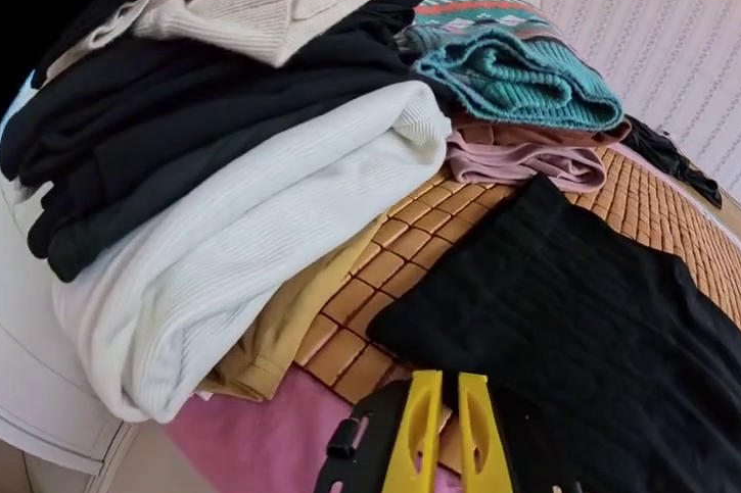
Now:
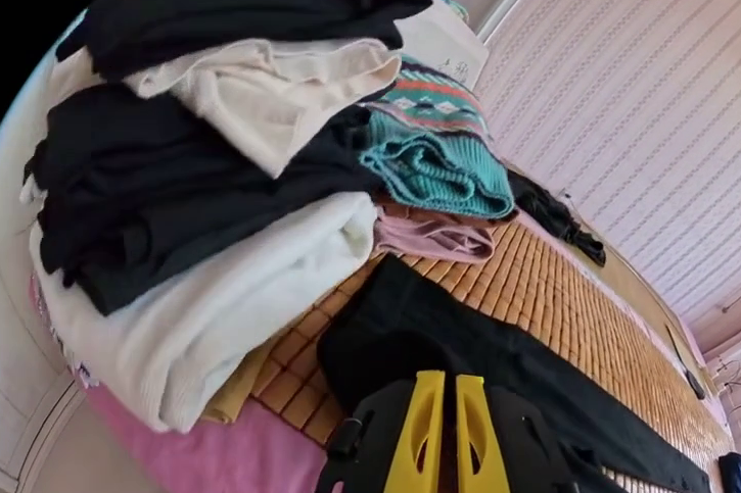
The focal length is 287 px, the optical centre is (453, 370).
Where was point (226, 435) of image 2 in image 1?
[263, 416]
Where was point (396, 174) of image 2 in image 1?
[466, 84]
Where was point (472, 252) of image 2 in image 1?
[579, 180]
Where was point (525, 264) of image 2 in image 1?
[642, 198]
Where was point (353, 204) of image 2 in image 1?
[404, 93]
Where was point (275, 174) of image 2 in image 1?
[276, 59]
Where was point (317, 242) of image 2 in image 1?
[355, 141]
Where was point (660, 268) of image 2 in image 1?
out of view
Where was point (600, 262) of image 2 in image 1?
[717, 204]
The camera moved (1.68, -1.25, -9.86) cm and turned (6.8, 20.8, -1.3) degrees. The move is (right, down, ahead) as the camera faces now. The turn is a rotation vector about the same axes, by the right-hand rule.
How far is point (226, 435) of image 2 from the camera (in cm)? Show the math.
Match in image 1: (263, 416)
Lens distortion: too large to triangulate
Estimated depth ~ 21.4 cm
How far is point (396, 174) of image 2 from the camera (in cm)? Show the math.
Match in image 1: (466, 84)
Lens distortion: too large to triangulate
Estimated depth ~ 36.3 cm
